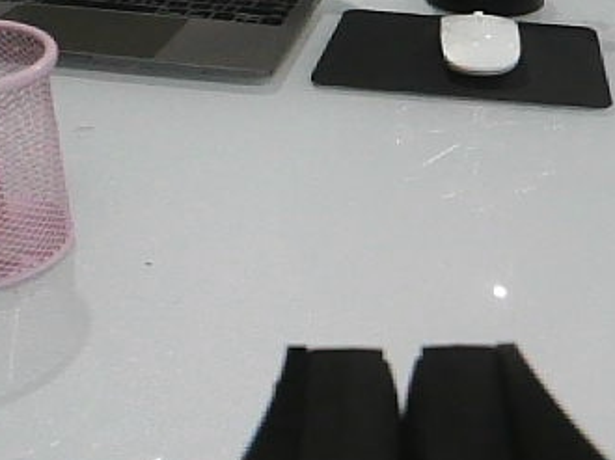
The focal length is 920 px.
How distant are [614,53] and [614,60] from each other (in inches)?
0.71

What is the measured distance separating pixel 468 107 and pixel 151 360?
0.991 ft

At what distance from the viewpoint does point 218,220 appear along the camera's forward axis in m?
0.481

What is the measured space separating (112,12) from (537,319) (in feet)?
1.497

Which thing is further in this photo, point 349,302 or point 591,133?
point 591,133

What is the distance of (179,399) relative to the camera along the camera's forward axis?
369 mm

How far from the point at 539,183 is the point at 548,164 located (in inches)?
0.99

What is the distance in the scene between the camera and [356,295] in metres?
0.425

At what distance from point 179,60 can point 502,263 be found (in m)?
0.300

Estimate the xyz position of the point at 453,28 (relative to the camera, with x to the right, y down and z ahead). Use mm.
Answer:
(108, -148, 663)

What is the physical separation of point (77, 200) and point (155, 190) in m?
0.040

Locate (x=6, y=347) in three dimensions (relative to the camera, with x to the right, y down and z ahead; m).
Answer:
(-0.123, 0.048, 0.398)

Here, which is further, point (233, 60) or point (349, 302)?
point (233, 60)

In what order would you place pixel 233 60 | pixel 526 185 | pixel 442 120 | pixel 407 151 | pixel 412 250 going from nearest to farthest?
pixel 412 250 → pixel 526 185 → pixel 407 151 → pixel 442 120 → pixel 233 60

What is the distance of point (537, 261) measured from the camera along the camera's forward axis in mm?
447

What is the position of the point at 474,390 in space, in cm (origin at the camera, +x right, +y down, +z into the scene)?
(2.0, 1.9, 10.7)

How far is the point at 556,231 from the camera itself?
47.0 centimetres

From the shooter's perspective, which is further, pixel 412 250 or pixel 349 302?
pixel 412 250

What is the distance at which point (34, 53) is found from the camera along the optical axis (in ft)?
1.440

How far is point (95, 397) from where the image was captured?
1.218 ft

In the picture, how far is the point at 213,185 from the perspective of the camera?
513mm

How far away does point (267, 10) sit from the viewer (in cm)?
73.4

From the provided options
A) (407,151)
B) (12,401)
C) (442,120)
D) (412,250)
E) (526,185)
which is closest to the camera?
(12,401)
